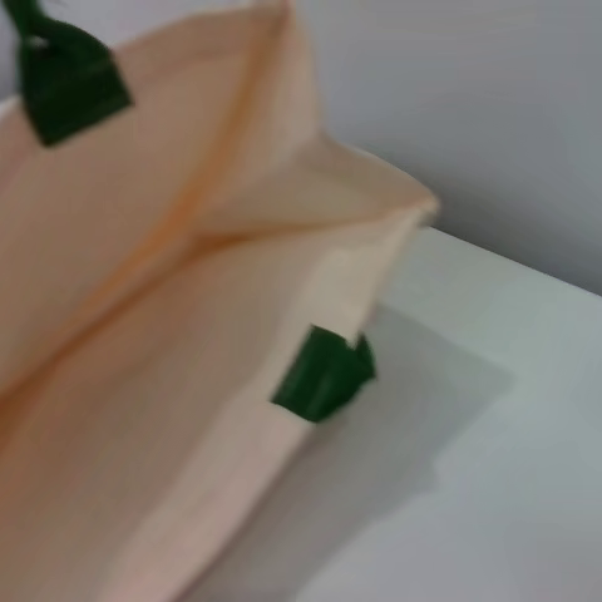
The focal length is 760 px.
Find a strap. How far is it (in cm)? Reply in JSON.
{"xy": [73, 88], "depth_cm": 29.2}
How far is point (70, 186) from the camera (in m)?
0.333
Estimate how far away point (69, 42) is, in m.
0.287
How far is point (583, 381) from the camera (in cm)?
38.2
